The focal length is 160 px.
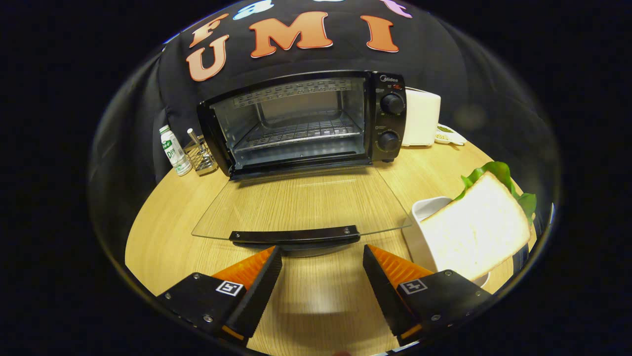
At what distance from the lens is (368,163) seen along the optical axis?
260 millimetres

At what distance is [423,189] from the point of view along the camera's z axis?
0.763 feet

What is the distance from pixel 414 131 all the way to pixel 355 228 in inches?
12.21

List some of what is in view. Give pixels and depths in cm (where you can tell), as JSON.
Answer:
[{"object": "sandwich", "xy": [477, 230]}, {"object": "toaster oven", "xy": [303, 123], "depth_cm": 39.5}]

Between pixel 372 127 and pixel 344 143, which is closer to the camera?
pixel 372 127

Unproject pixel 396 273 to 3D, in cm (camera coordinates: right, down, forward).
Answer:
(5.2, 7.1, 8.7)

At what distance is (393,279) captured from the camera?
8.0cm

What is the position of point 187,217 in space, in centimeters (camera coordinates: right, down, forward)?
(-26.4, 7.4, 23.3)

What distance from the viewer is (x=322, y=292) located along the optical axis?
132 millimetres

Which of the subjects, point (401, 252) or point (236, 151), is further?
point (236, 151)

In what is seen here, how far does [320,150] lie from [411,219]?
20.9cm

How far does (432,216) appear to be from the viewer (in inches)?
5.30

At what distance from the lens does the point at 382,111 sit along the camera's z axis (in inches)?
8.02

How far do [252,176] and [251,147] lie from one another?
7.3 centimetres

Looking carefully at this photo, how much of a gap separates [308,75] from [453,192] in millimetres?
313

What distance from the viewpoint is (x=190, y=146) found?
0.293m

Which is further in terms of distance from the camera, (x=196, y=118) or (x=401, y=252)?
(x=196, y=118)

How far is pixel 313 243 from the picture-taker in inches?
5.55
